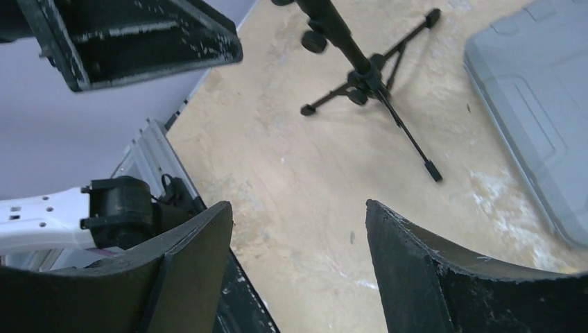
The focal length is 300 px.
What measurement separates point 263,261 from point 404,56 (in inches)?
12.12

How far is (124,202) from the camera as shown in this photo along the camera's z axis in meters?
0.36

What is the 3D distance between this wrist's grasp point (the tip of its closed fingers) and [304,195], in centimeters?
23.3

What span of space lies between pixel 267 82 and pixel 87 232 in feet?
1.04

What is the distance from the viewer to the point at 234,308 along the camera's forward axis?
1.282 ft

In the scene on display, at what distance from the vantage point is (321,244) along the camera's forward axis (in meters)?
0.35

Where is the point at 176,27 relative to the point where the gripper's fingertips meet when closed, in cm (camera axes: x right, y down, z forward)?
(-6.1, -9.9, 0.5)

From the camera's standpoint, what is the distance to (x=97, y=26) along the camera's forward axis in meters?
0.14

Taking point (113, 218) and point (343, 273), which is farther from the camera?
point (113, 218)

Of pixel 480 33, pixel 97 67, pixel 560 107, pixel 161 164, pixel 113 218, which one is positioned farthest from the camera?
pixel 161 164

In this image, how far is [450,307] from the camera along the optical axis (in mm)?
66

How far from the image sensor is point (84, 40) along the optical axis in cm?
13.9

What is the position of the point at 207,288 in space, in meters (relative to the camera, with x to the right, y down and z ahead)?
(-0.033, 0.042, 0.106)

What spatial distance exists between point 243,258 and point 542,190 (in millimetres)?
334

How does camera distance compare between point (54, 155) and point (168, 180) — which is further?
point (54, 155)

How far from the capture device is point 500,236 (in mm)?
257

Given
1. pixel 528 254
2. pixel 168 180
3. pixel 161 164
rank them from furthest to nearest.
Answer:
1. pixel 161 164
2. pixel 168 180
3. pixel 528 254

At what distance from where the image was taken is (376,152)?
13.50 inches

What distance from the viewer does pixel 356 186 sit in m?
0.34

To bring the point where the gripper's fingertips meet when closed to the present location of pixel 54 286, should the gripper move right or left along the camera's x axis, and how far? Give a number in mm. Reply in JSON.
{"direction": "left", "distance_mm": 34}

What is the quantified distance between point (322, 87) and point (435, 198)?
21.2cm

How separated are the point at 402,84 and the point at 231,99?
29.3 centimetres

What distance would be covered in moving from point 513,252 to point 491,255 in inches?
0.65

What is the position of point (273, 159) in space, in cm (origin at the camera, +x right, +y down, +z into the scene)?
(-3.7, -1.5, 42.8)

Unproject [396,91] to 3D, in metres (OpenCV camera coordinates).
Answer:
(0.112, -0.092, 0.350)

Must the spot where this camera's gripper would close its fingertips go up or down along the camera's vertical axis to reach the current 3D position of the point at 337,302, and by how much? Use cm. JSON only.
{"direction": "down", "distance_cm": 11.5}
